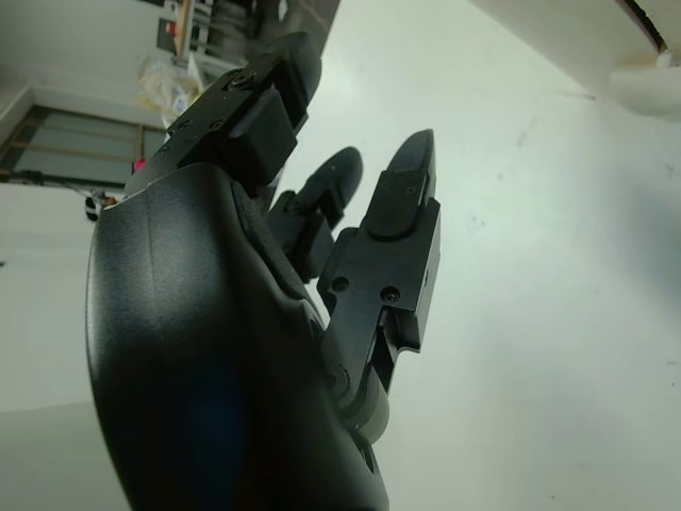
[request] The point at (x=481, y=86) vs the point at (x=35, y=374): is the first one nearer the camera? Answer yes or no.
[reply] Yes.
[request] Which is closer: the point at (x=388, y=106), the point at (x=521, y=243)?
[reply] The point at (x=521, y=243).
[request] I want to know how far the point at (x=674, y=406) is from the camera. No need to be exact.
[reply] Roughly 16cm.
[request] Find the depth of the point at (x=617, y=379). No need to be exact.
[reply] Roughly 18cm.
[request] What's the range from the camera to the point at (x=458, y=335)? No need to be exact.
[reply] Roughly 26cm.
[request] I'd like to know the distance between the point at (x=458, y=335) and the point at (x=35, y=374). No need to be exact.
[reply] Roughly 192cm.
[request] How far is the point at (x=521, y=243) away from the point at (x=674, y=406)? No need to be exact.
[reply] Roughly 12cm.
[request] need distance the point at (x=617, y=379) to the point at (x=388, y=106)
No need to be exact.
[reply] Roughly 30cm.
